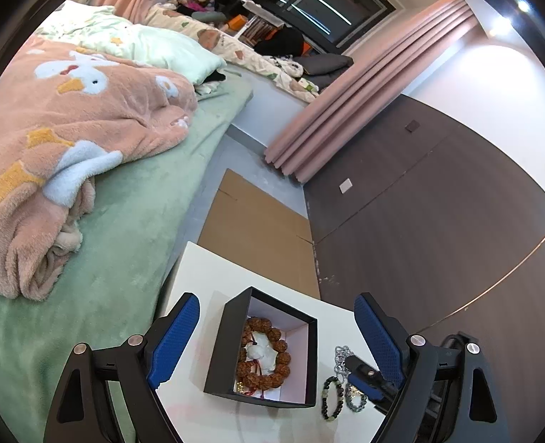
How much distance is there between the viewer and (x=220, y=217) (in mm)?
1007

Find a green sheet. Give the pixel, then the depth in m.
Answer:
(106, 236), 0.200 m

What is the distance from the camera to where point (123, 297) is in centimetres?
17.8

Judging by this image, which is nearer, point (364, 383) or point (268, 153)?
point (364, 383)

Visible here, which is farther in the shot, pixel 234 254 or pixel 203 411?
pixel 234 254

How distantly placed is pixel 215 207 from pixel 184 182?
68.6 centimetres

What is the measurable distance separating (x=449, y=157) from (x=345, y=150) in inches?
35.11

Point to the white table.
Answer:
(210,271)

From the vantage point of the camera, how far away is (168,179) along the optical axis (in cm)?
32.6

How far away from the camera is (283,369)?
21.8cm

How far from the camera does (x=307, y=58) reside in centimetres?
149.1

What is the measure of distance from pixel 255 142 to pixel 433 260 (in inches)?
56.96

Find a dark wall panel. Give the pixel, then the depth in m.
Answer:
(434,218), 0.749 m

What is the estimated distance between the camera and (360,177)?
1.298 m

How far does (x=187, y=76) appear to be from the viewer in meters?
0.494

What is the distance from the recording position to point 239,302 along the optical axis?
0.721 ft

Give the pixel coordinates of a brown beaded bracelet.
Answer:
[265,357]

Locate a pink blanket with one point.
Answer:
(60, 129)

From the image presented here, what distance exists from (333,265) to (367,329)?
43.64 inches

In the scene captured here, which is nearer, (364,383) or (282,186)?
(364,383)

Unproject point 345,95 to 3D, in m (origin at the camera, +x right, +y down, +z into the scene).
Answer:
(0.478, -0.851, 1.234)

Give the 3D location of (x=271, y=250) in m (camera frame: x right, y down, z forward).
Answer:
(-0.004, 0.146, 1.096)
